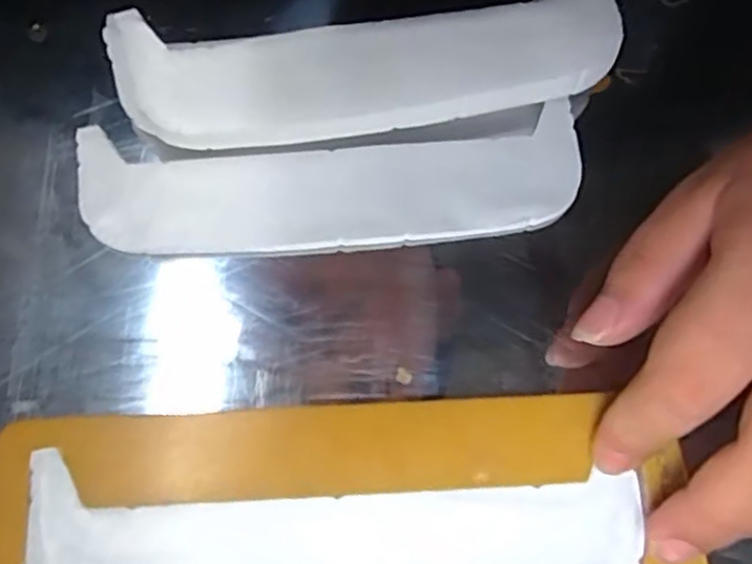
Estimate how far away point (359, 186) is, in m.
0.272
